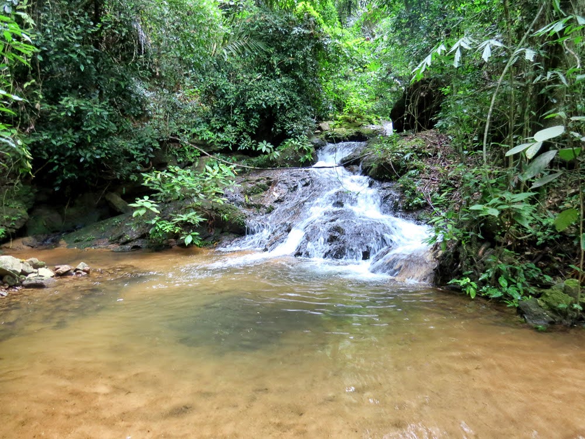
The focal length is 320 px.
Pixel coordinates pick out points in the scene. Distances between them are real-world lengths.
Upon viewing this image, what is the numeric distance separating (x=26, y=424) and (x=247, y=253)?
492cm

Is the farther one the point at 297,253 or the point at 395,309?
the point at 297,253

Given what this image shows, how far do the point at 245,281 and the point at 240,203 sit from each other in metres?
4.25

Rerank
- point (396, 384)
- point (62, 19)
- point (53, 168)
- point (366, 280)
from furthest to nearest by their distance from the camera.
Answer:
point (53, 168) > point (62, 19) > point (366, 280) > point (396, 384)

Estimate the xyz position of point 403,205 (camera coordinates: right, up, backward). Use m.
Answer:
(2.36, 0.29, -6.93)

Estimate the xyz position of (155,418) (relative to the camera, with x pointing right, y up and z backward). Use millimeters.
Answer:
(-703, -1020, -1663)

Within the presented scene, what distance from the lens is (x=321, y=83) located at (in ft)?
37.4

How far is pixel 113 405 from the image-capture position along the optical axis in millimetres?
1760

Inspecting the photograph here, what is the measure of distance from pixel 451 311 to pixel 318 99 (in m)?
9.93

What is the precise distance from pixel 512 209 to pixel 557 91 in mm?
1397

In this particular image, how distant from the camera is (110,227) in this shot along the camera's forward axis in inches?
318

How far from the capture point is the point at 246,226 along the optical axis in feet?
25.2

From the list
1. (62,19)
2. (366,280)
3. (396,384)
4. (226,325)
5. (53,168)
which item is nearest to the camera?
(396,384)

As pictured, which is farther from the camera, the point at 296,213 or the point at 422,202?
the point at 296,213

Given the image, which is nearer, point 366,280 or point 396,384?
point 396,384

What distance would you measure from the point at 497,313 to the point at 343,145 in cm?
815

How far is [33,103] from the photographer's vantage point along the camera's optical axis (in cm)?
648

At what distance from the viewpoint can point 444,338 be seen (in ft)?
8.26

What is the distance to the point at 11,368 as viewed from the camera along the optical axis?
7.05 ft

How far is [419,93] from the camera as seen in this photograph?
770 centimetres

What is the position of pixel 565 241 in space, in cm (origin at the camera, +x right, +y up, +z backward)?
(277, -22, -329)

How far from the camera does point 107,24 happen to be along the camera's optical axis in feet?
21.9

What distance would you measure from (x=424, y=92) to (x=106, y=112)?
7.63 meters
